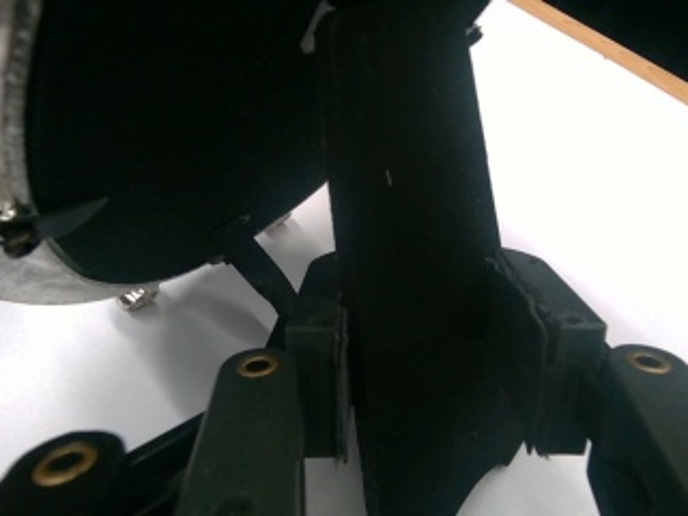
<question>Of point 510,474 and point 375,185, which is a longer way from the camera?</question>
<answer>Point 510,474</answer>
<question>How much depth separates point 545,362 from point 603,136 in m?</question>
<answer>Roughly 0.197 m</answer>
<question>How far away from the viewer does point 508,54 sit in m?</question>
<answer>Roughly 0.313 m</answer>
